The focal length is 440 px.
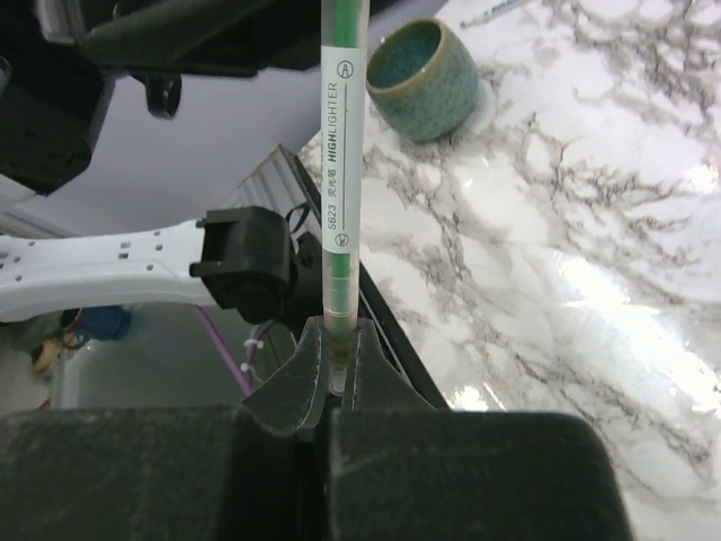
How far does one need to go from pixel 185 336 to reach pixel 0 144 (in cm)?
41.2

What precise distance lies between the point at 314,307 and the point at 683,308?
0.966 ft

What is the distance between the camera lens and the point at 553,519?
29 mm

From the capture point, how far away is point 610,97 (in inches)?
14.79

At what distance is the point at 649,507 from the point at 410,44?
1.453ft

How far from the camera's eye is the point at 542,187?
0.379m

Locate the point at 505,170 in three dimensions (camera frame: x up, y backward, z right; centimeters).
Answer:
(9.4, -40.7, 13.1)

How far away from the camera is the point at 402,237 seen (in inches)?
17.64

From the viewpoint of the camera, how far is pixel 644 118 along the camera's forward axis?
0.350 meters

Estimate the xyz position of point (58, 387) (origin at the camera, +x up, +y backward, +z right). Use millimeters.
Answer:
(-198, -760, -531)

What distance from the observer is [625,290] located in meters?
0.309

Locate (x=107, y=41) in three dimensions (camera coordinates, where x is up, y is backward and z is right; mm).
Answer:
(62, -117, -68)

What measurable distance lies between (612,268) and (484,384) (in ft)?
0.416

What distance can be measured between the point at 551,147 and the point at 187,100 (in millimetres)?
444

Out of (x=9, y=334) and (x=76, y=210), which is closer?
(x=76, y=210)

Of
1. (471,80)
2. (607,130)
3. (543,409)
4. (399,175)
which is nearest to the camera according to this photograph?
(543,409)

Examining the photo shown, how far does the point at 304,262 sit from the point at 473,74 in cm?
26.4

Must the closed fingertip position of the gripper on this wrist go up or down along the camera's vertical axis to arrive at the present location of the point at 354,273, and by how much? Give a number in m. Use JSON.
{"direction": "up", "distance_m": 0.020}

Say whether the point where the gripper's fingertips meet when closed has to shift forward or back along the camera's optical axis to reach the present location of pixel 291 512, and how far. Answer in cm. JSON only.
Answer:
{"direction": "back", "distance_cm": 9.0}

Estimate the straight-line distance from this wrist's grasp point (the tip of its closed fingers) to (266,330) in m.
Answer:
0.382

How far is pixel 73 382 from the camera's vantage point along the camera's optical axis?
733 mm

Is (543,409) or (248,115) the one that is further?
(248,115)

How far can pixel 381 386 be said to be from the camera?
0.089 metres

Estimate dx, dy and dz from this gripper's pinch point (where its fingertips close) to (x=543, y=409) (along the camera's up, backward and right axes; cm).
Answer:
(-7.7, -16.1, 13.3)

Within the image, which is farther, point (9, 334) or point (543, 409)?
point (9, 334)

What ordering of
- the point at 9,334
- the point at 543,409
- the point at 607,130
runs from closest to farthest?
the point at 543,409 → the point at 607,130 → the point at 9,334

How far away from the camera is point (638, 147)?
0.344 metres
